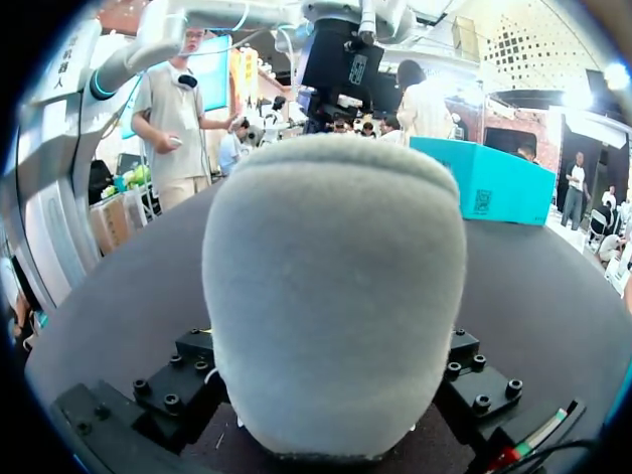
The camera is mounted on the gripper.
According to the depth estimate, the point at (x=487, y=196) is 289 mm from the camera.
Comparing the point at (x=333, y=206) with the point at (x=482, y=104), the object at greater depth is the point at (x=482, y=104).
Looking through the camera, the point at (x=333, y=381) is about 38 mm away.
